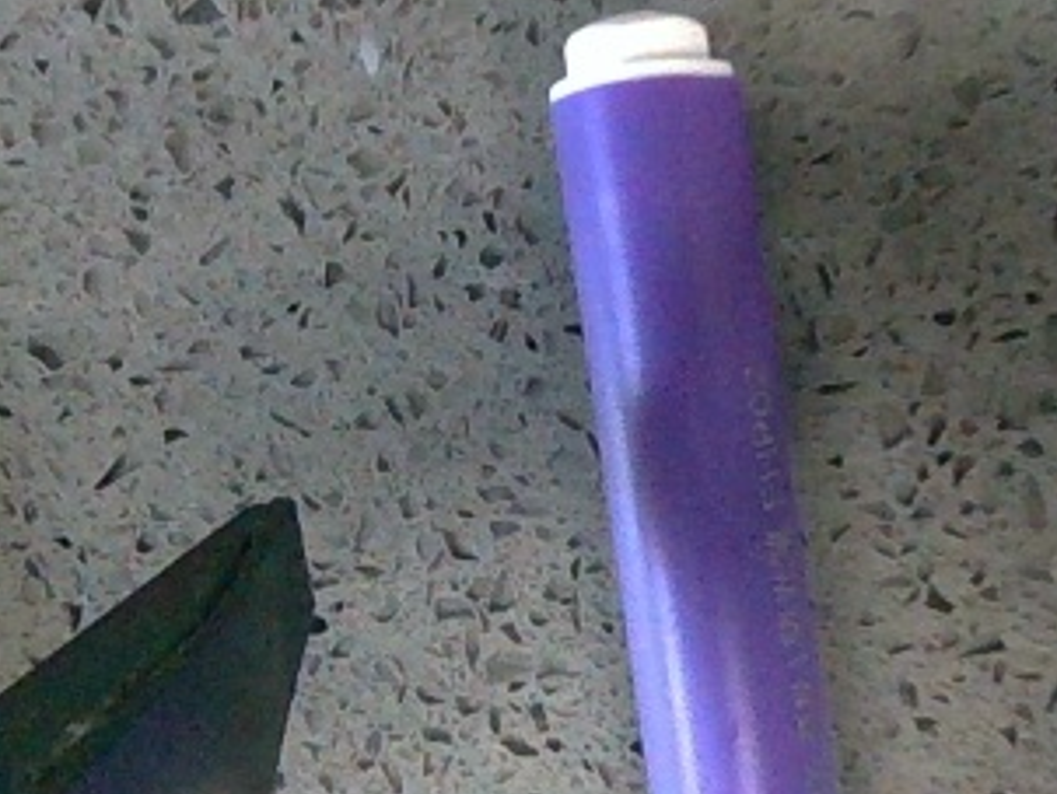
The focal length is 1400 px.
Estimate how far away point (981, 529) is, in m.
0.119
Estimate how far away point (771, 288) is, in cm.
12.0
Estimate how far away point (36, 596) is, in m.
0.124
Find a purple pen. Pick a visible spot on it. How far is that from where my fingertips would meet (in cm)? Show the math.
Where the fingertips would meet: pixel (845, 563), depth ≈ 10.2 cm
Purple pen: pixel (649, 124), depth ≈ 10.7 cm
Ahead = object depth - fingertip depth = 10.7 - 10.2 = 0.5 cm
Right of the fingertips ≈ -1.5 cm
Down from the fingertips ≈ -3.2 cm
Total distance = sqrt(ahead^2 + right^2 + down^2) = sqrt(0.5^2 + (-1.5)^2 + (-3.2)^2) = 3.6 cm
